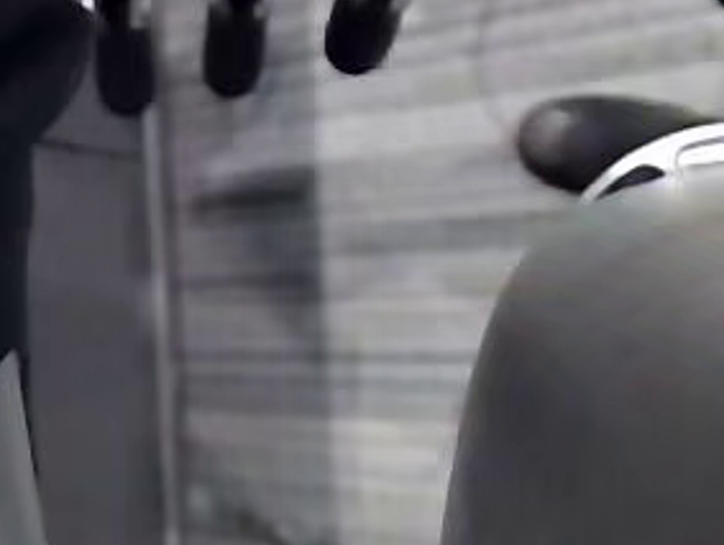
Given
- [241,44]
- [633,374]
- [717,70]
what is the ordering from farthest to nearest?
[717,70] → [241,44] → [633,374]

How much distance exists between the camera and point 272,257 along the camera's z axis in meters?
0.730

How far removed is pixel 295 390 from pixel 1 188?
2.234ft

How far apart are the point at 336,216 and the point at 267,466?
24.6cm

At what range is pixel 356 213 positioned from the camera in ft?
2.286

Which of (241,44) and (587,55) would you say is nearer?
(241,44)

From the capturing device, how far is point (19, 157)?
0.060m

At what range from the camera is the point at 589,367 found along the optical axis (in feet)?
0.280

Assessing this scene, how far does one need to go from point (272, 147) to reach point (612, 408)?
2.182 ft

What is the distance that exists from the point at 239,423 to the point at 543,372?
69.1 centimetres

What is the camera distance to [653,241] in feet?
0.315

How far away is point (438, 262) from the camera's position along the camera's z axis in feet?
2.204

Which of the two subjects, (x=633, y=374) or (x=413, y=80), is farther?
(x=413, y=80)

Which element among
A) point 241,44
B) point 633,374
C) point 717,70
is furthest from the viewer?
point 717,70

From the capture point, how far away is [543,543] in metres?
0.109

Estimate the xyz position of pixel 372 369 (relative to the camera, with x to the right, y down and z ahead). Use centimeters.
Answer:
(0.6, 8.4, 70.0)

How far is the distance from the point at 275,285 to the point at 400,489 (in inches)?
8.17

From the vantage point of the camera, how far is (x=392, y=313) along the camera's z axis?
689 millimetres

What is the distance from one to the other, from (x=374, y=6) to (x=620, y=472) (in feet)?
0.311

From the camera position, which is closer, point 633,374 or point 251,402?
point 633,374

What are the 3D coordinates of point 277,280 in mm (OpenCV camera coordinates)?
(-80, 7, 731)

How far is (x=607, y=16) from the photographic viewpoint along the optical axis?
1.999ft

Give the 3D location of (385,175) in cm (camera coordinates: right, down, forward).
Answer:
(1.8, -8.5, 68.6)
